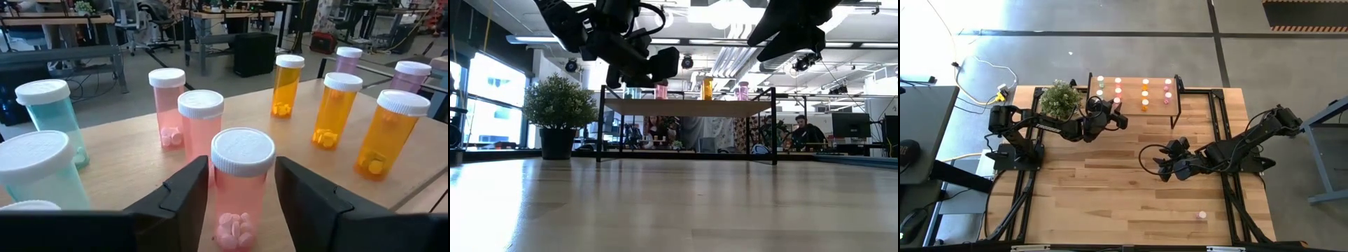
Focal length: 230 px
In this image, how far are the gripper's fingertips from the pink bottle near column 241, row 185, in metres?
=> around 0.018 m
